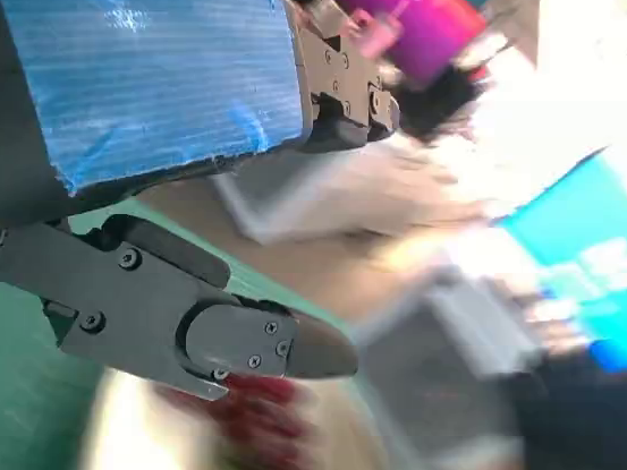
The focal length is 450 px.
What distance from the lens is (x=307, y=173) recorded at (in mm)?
1860

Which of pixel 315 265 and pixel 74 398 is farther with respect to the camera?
pixel 315 265

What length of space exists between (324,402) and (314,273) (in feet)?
6.231

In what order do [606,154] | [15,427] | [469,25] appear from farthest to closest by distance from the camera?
[469,25] → [606,154] → [15,427]

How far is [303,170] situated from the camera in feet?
6.168

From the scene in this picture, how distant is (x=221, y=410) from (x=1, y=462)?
0.473 feet

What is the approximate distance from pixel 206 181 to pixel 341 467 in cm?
186.8

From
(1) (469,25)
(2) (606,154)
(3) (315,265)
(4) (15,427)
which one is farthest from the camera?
(3) (315,265)

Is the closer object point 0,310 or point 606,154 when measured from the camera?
point 0,310

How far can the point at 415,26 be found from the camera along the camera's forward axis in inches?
68.69

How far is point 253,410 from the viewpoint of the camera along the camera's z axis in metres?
0.328

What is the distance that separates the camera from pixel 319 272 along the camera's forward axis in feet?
7.610

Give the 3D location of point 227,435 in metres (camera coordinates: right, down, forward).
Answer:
(-0.064, 0.148, 0.325)

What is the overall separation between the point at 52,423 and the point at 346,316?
202.6 cm

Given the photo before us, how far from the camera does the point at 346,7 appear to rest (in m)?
1.806

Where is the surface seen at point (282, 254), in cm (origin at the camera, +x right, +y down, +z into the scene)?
(-15.0, 9.5, 218.0)

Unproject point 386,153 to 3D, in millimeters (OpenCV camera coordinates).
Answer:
(321, -361, 1974)

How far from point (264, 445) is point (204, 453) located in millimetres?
42

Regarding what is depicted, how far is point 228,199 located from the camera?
2103mm

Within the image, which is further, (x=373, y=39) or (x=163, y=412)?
(x=373, y=39)

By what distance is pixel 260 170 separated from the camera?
203.3cm

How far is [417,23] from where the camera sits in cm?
174.1

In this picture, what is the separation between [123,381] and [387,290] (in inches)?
103.81
